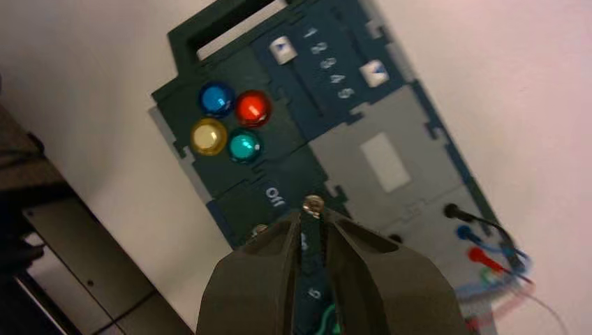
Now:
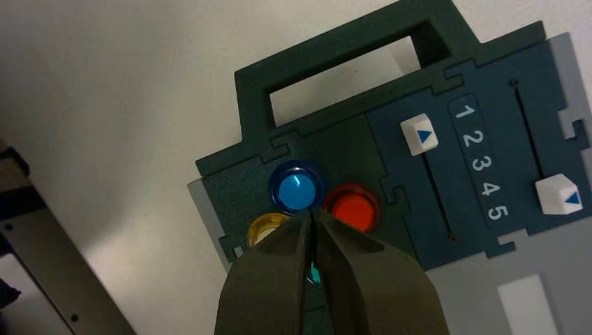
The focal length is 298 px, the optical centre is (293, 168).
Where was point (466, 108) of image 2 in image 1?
[311, 30]
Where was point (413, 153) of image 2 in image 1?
[280, 62]
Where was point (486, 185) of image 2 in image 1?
[332, 76]
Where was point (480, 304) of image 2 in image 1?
[351, 159]
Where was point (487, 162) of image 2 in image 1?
[331, 61]
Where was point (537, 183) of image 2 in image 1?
[360, 68]
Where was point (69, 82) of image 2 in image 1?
[66, 77]
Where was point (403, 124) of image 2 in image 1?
[271, 45]
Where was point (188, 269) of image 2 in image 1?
[169, 203]
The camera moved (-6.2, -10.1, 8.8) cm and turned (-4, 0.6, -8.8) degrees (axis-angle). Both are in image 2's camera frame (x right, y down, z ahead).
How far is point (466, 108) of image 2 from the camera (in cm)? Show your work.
Same point in image 1: (311, 30)
Lens distortion: small
With the camera's turn undone = (311, 30) rotated by (4, -0.6, 8.8) degrees = (332, 8)
Parallax in x = 332 − 466 = -134 px
Pixels from centre = 332 − 293 = 39 px
Depth = (focal length × move right − pixels from centre × move ahead) ÷ parallax = (298 × (-6.2) − 39 × 8.8) ÷ (-134) = (-1847.6 − 343.2) ÷ (-134) = -2190.8 ÷ (-134) = 16.3 cm
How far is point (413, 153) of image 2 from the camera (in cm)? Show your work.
Same point in image 1: (280, 62)
Lens distortion: small
With the camera's turn undone = (280, 62) rotated by (4, -0.6, 8.8) degrees = (295, 37)
Parallax in x = 295 − 413 = -118 px
Pixels from centre = 295 − 293 = 2 px
Depth = (focal length × move right − pixels from centre × move ahead) ÷ parallax = (298 × (-6.2) − 2 × 8.8) ÷ (-118) = (-1847.6 − 17.6) ÷ (-118) = -1865.2 ÷ (-118) = 15.8 cm
